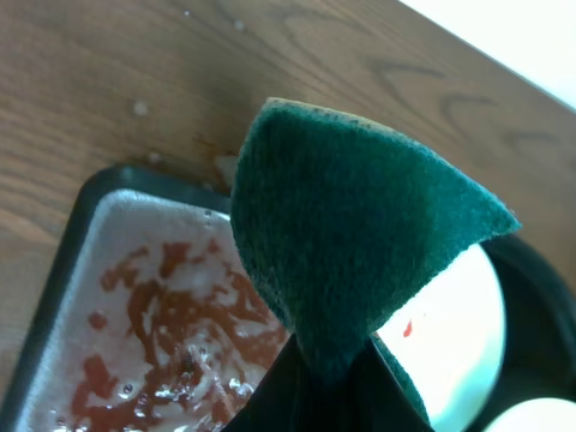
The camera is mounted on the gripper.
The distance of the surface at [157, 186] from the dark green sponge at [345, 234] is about twenty-two centimetres.
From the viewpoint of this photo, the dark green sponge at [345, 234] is eight centimetres away.
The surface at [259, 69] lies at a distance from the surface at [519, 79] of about thirty-six centimetres.
